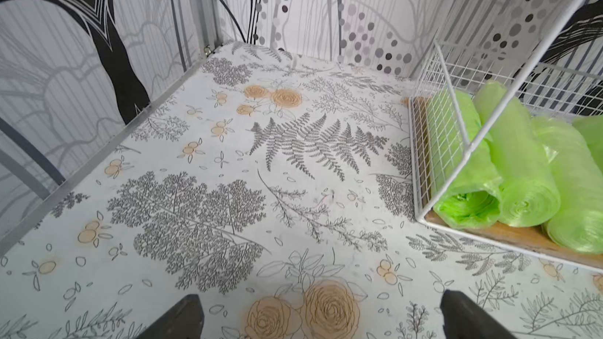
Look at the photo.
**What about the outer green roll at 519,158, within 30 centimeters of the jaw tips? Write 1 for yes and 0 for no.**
1

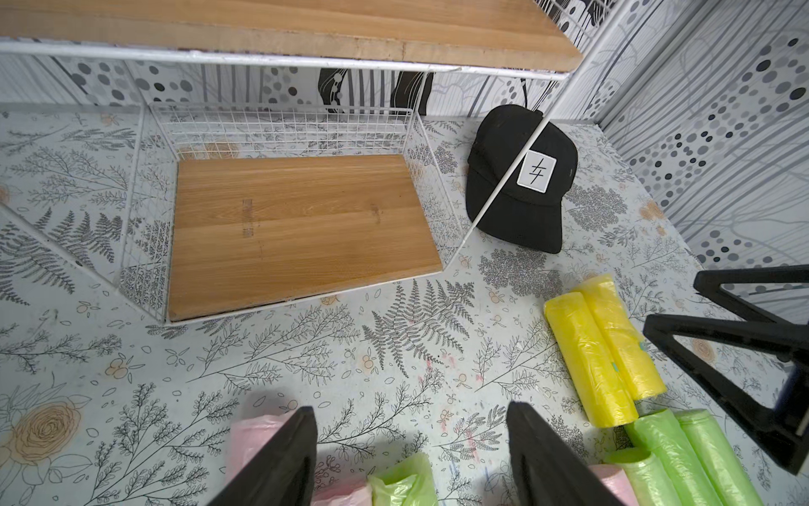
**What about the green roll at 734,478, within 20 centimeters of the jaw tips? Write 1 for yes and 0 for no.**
0

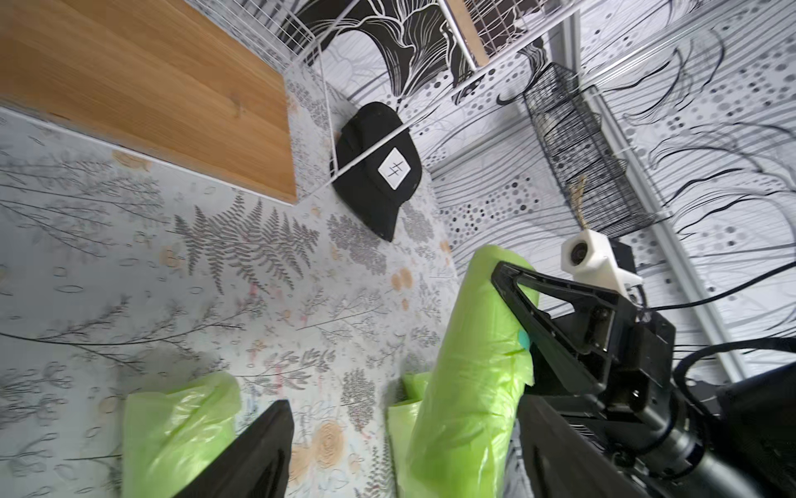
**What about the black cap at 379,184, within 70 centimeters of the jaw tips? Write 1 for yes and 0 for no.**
1

